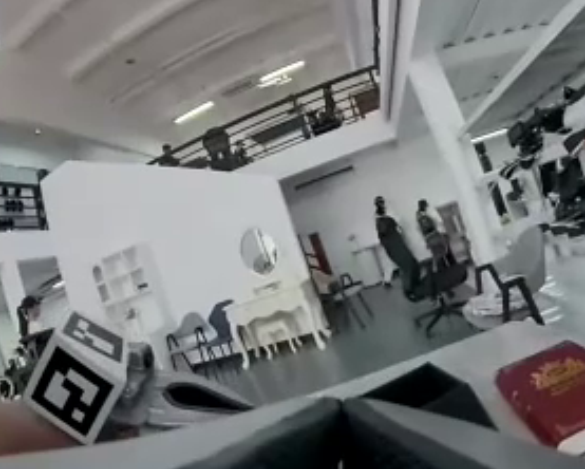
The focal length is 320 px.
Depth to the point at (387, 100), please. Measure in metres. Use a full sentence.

The estimated depth of the point at (387, 100) from the camera is 4.14 meters.

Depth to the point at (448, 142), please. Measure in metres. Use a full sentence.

The estimated depth of the point at (448, 142) from the camera is 2.47 meters.

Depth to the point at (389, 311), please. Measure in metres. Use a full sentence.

The estimated depth of the point at (389, 311) from the camera is 3.85 meters.

